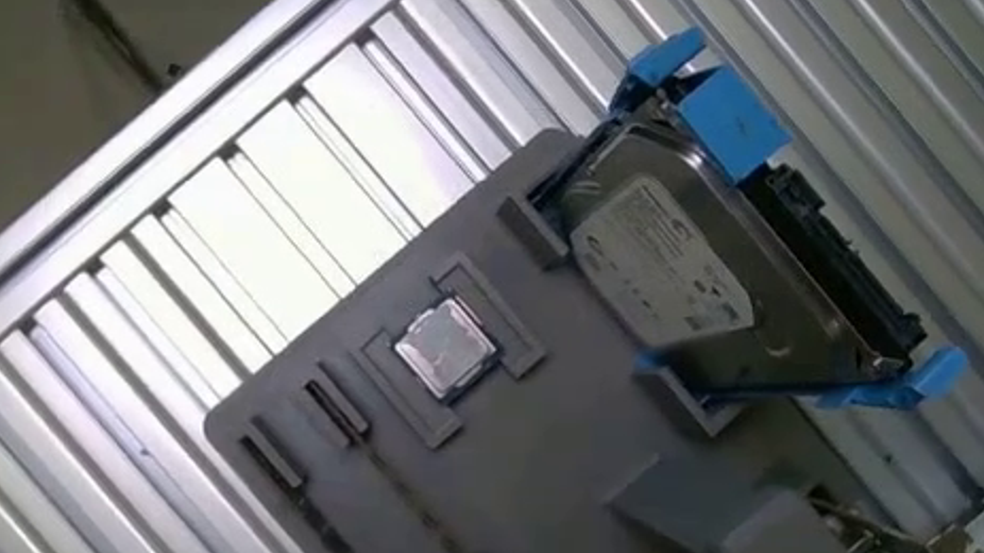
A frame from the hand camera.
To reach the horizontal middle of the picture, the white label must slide left.
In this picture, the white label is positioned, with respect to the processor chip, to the right.
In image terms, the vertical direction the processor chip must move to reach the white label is up.
